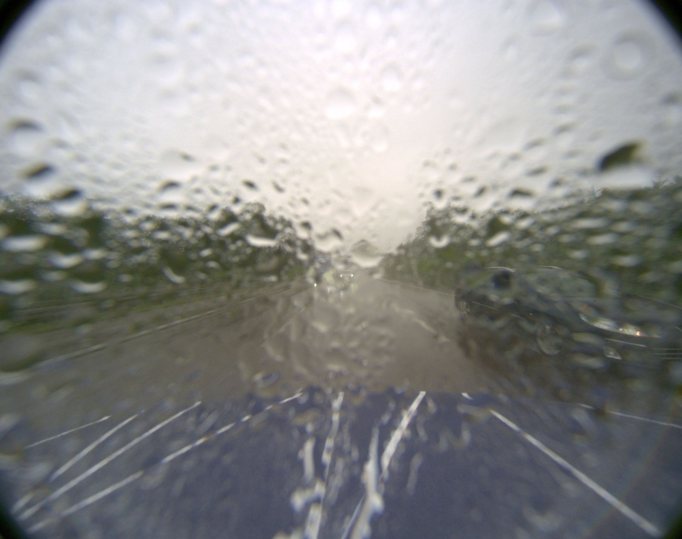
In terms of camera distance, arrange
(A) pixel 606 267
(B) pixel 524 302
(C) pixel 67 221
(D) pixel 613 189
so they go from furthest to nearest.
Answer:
(C) pixel 67 221 → (D) pixel 613 189 → (A) pixel 606 267 → (B) pixel 524 302

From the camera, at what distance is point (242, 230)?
60.9 m

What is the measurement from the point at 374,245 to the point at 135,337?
725cm

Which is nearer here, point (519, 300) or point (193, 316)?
point (519, 300)

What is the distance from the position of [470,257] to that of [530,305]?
44.4 feet

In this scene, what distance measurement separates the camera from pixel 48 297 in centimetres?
1054

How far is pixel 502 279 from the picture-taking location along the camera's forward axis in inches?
270

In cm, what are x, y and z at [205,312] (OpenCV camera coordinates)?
(-613, 180, 1070)

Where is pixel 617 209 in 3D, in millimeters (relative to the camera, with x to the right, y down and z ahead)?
(33364, -7664, 29090)

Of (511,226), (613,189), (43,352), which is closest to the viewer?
(43,352)

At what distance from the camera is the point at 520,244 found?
132 feet

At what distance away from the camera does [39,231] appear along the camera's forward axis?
4790 centimetres

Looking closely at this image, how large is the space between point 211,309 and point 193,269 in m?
20.2

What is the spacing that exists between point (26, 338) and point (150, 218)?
276ft

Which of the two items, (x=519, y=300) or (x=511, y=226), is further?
(x=511, y=226)

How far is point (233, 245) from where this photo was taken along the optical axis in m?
57.4

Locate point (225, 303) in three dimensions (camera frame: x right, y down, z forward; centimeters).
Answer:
(-648, 175, 1324)

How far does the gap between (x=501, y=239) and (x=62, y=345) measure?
51561mm

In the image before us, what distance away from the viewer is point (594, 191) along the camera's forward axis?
29.6 m

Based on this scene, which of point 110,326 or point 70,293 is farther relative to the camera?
point 70,293

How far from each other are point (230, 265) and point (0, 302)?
47.7 m

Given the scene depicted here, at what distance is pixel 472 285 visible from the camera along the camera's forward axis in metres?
2.34

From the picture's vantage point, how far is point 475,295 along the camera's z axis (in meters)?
5.99
